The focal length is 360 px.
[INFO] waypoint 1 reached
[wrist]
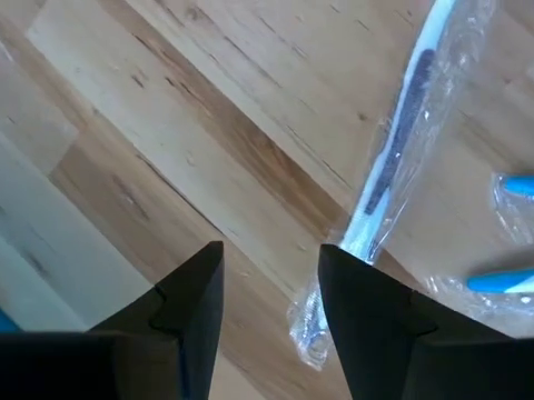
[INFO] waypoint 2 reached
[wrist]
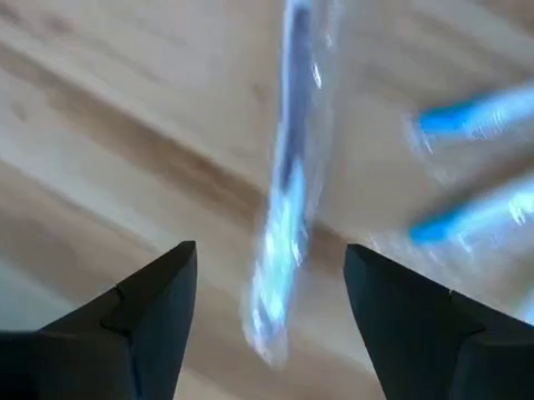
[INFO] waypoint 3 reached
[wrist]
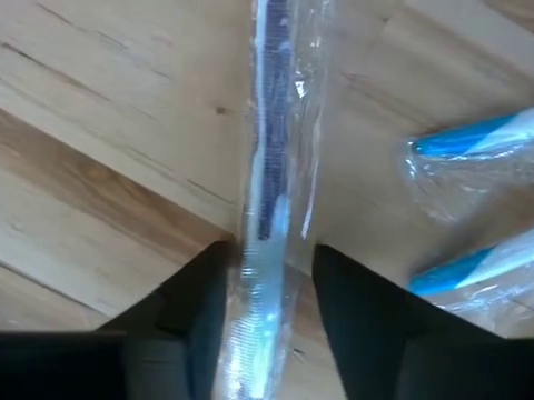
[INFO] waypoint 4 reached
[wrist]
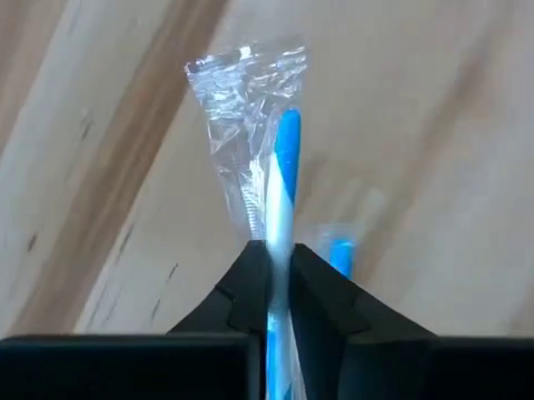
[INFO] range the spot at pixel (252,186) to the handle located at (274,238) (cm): 2.6
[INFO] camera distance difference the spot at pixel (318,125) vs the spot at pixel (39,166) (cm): 2.2
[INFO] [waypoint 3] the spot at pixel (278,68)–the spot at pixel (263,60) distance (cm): 0.4
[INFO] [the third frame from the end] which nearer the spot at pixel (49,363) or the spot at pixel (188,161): spot at pixel (49,363)
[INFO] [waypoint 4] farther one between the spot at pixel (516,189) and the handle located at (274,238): spot at pixel (516,189)
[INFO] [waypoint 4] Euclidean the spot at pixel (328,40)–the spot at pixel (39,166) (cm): 10.5
